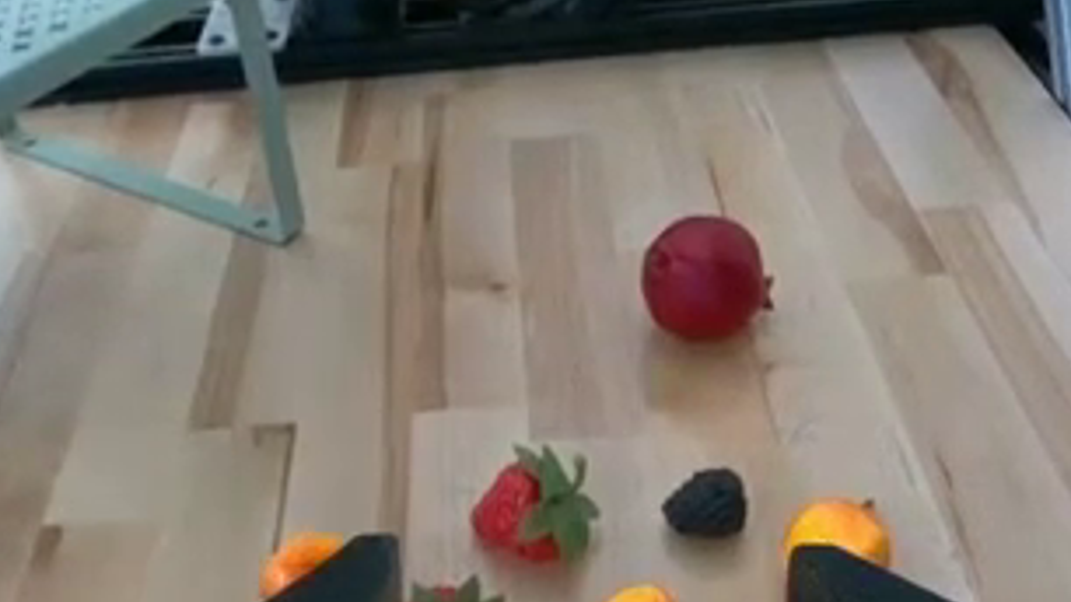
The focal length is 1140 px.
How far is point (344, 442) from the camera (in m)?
0.421
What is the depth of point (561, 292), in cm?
47.9
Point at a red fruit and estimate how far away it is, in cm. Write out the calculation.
Location: (705, 285)
Opposite edges: (683, 218), (723, 338)
Size in the image = sqrt((723 - 683)^2 + (338 - 218)^2) = 126 px
Physical size: about 4.8 cm
Distance from the camera = focal length * physical size / size in the image = 1140 * 4.8 / 126 = 43.4 cm
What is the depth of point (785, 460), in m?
0.397
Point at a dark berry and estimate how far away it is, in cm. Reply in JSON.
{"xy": [705, 512], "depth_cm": 36.3}
